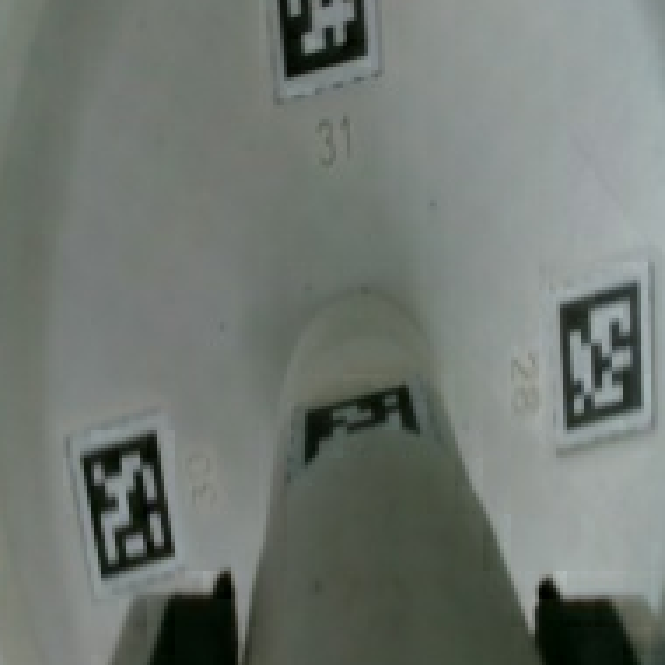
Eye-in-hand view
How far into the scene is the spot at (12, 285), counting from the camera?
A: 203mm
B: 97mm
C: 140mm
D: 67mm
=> C
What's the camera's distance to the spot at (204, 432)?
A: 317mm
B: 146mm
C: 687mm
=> B
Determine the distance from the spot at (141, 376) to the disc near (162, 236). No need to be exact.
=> 22mm
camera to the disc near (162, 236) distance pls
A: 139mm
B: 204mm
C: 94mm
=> A
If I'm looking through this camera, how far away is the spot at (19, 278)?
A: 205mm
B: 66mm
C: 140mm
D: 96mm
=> C
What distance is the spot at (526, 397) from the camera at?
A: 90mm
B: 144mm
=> B
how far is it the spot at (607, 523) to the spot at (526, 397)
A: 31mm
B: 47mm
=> A
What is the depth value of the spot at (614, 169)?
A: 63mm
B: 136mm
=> B
